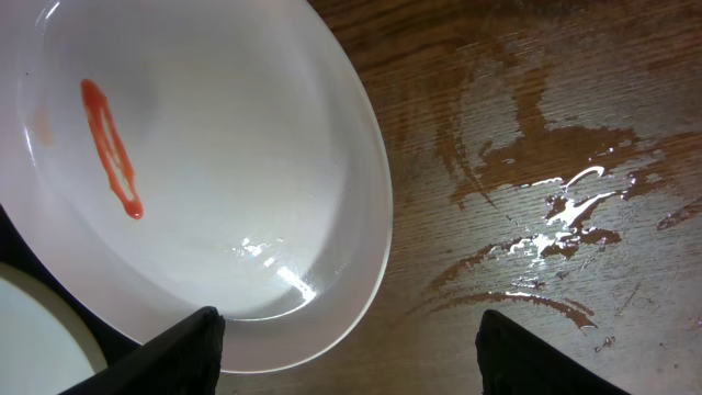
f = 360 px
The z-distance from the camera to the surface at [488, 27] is 5.9 in.
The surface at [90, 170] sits 6.7 in from the camera.
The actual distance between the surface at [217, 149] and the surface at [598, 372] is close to 10.4 in.
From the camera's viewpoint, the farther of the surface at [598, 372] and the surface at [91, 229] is the surface at [598, 372].
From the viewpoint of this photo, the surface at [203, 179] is 6.6 in away.
